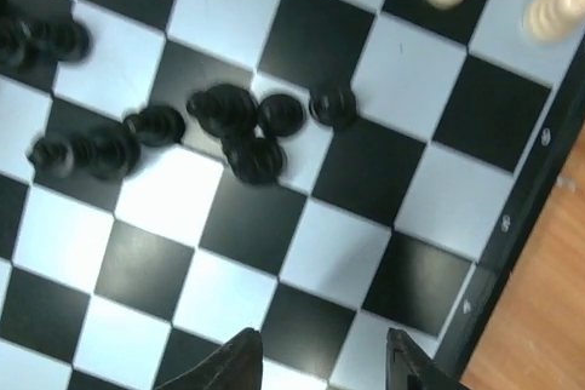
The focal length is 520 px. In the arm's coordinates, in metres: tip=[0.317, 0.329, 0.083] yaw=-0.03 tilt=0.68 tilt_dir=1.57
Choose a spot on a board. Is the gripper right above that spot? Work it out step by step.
Board: at (40, 292)
Spot straight below the gripper: (330, 302)
Gap right in the picture: about -0.109 m
Gap up in the picture: about 0.003 m
Picture right, in the arm's axes = (cos(yaw), sin(yaw)) = (cos(-0.03), sin(-0.03)) = (1.000, -0.030)
Picture up, in the arm's axes = (-sin(yaw), cos(yaw)) = (0.030, 1.000)
Move = gap right * picture right + gap up * picture up = -0.109 * (1.000, -0.030) + 0.003 * (0.030, 1.000) = (-0.109, 0.006) m
Target = tip + move = (0.317, 0.329) + (-0.109, 0.006) = (0.208, 0.335) m
Distance to move = sqrt((-0.109)^2 + 0.006^2) = 0.109 m
Lined up (within 0.02 m)? 0.109 >= 0.02, so no
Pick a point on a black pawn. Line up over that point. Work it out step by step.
Black pawn: at (282, 114)
Spot straight below the gripper: (330, 302)
Gap right in the picture: about -0.015 m
Gap up in the picture: about 0.066 m
Picture right, in the arm's axes = (cos(yaw), sin(yaw)) = (cos(-0.03), sin(-0.03)) = (1.000, -0.030)
Picture up, in the arm's axes = (-sin(yaw), cos(yaw)) = (0.030, 1.000)
Move = gap right * picture right + gap up * picture up = -0.015 * (1.000, -0.030) + 0.066 * (0.030, 1.000) = (-0.013, 0.066) m
Target = tip + move = (0.317, 0.329) + (-0.013, 0.066) = (0.304, 0.395) m
Distance to move = sqrt((-0.013)^2 + 0.066^2) = 0.067 m
Lined up before moving (within 0.02 m)? 0.067 >= 0.02, so no
